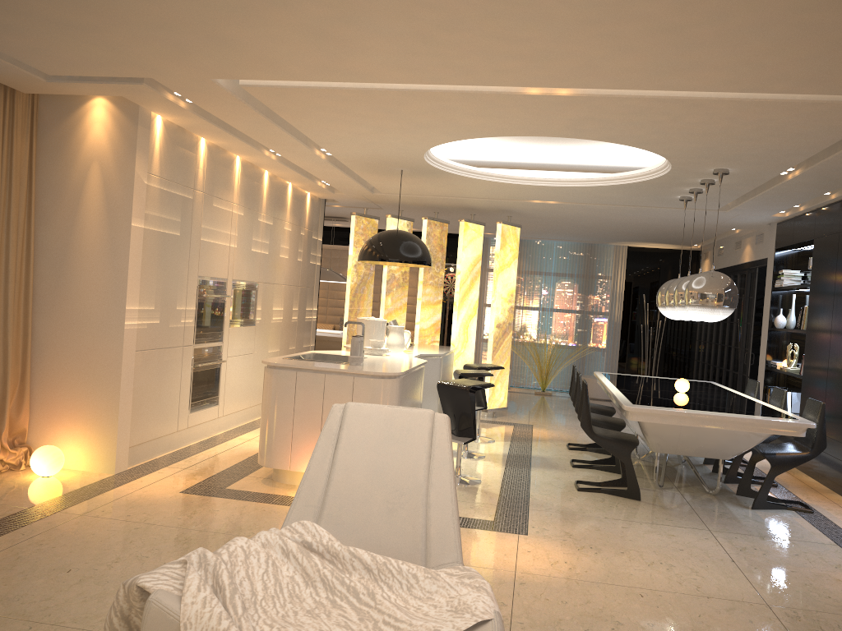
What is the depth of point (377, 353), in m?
6.572
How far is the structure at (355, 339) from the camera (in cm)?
576.1
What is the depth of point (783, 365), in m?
8.290
